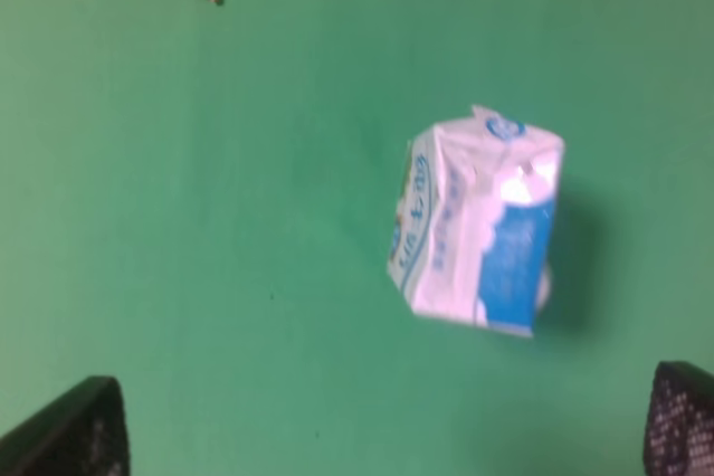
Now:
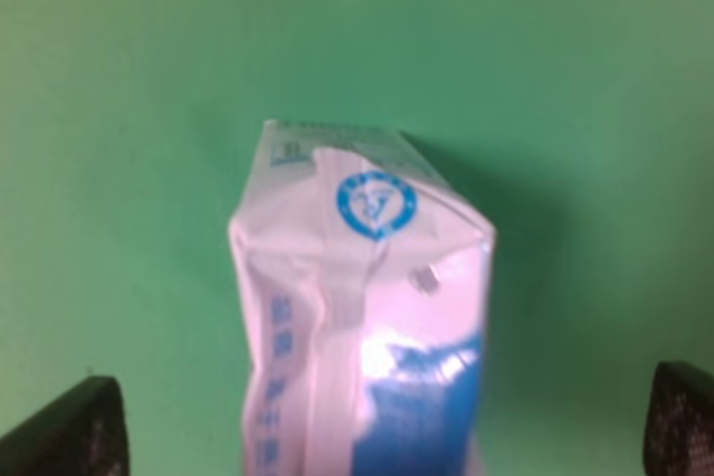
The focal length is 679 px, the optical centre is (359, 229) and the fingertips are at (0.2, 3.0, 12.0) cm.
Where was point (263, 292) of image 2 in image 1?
[447, 164]
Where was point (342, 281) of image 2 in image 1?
[484, 166]
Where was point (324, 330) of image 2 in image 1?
[473, 191]
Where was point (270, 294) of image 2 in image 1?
[450, 167]
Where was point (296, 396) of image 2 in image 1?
[456, 223]
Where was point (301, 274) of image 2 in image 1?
[464, 161]
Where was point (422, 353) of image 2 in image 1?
[523, 208]
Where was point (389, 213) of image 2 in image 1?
[511, 131]
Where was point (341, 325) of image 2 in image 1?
[481, 192]
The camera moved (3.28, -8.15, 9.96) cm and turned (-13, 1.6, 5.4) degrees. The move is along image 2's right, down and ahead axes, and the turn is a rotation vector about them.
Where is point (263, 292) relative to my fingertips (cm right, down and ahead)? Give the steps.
In image 1: (447, 164)
Lens distortion: small
Without the rotation = (447, 164) rotated by (13, -1.6, -5.4) degrees = (417, -5)
Shift in y = -5 − 292 = -297 px
Pixels from centre = -5 − 229 = -234 px
Depth = (focal length × move down − pixels from centre × move ahead) ÷ shift = (679 × (-8.15) − (-234) × 9.96) ÷ (-297) = (-5533.85 − (-2330.64)) ÷ (-297) = -3203.21 ÷ (-297) = 10.8 cm
Right of the camera = (x − centre x) × depth ÷ focal length = (263 − 359) × 10.8 ÷ 679 = -1.5 cm
Down from the camera = (y − centre y) × depth ÷ focal length = (292 − 229) × 10.8 ÷ 679 = 1.0 cm
Offset = (right, down, depth) − fingertips = (-1.5, 1.0, 10.8) − (0.2, 3.0, 12.0) = (-1.7, -2.0, -1.2) cm
Would closing now pinch that exact spot? no
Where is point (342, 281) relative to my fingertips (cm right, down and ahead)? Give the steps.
In image 1: (484, 166)
Lens distortion: small
Without the rotation = (484, 166) rotated by (13, -1.6, -5.4) degrees = (456, -6)
Shift in y = -6 − 281 = -287 px
Pixels from centre = -6 − 229 = -235 px
Depth = (focal length × move down − pixels from centre × move ahead) ÷ shift = (679 × (-8.15) − (-235) × 9.96) ÷ (-287) = (-5533.85 − (-2340.6)) ÷ (-287) = -3193.25 ÷ (-287) = 11.1 cm
Right of the camera = (x − centre x) × depth ÷ focal length = (342 − 359) × 11.1 ÷ 679 = -0.3 cm
Down from the camera = (y − centre y) × depth ÷ focal length = (281 − 229) × 11.1 ÷ 679 = 0.9 cm
Offset = (right, down, depth) − fingertips = (-0.3, 0.9, 11.1) − (0.2, 3.0, 12.0) = (-0.5, -2.1, -0.9) cm
Would closing now pinch that exact spot? no
